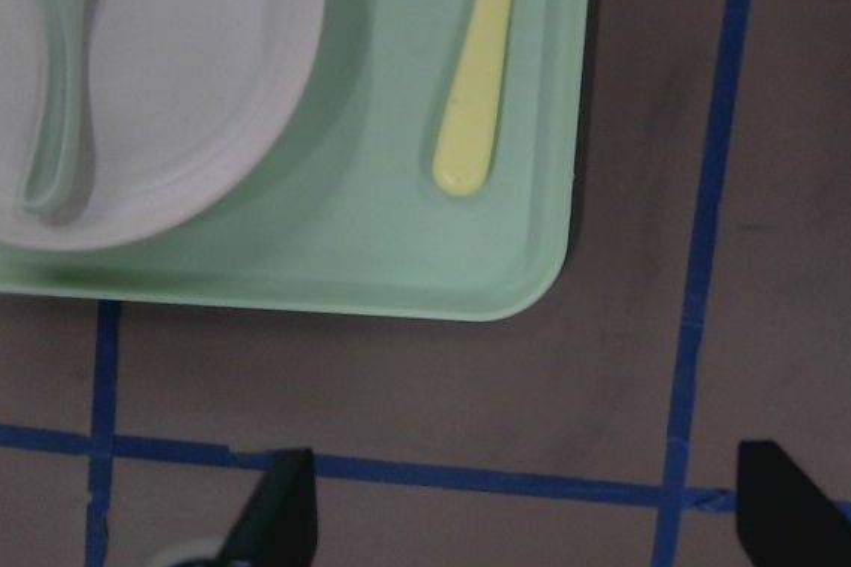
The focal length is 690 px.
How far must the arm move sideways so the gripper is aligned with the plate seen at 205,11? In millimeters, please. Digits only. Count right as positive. -118
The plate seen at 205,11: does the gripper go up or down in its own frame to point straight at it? up
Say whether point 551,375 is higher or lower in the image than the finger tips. higher
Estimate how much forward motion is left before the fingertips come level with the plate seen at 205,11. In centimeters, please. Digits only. 12.6
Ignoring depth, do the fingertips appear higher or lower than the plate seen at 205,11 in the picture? lower
